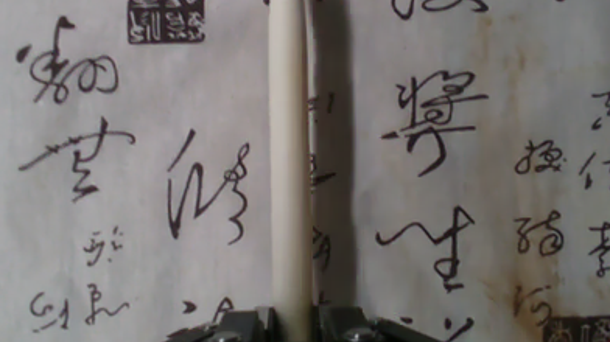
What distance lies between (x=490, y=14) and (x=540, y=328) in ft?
0.423

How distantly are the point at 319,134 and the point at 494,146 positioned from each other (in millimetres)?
72

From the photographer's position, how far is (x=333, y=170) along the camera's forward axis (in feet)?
0.946

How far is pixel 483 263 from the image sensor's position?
28.8 cm

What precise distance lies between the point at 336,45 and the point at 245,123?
50mm

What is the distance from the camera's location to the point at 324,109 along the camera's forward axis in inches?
11.34

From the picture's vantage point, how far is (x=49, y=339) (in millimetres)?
289

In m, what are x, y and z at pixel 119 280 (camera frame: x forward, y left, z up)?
(0.289, 0.075, -0.044)

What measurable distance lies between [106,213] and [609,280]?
205mm

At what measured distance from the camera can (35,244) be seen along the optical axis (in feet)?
0.947

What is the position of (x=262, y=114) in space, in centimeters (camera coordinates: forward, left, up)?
(28.8, 1.8, 2.3)

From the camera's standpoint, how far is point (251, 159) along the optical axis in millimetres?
288

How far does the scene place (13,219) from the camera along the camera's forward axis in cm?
28.8

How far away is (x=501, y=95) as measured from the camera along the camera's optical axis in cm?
28.8

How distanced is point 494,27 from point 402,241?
96mm

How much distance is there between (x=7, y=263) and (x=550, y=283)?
0.721 feet

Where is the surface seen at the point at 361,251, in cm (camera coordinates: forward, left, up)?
(28.8, -2.3, -3.2)

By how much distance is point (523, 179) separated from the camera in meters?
0.288
